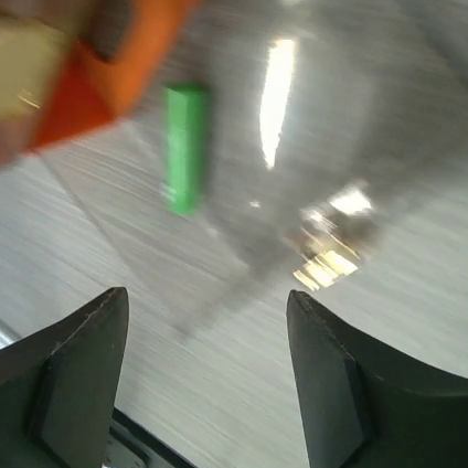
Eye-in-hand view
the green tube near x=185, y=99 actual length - 73mm.
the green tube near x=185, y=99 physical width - 20mm.
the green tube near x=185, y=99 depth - 210mm.
